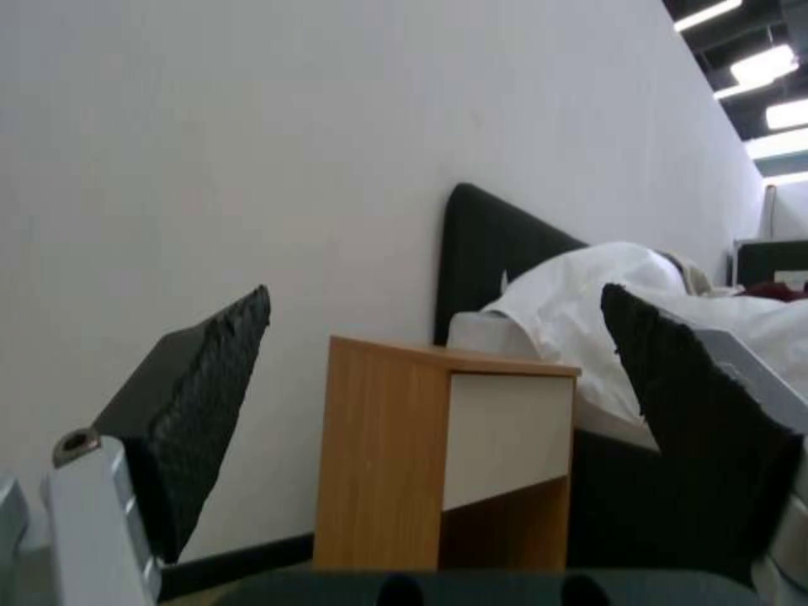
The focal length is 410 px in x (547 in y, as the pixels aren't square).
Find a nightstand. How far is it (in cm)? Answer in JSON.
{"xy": [445, 455], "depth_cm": 54.5}
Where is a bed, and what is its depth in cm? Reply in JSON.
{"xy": [683, 304], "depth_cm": 76.6}
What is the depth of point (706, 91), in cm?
257.2
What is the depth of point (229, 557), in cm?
85.0
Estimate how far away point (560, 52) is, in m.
1.554
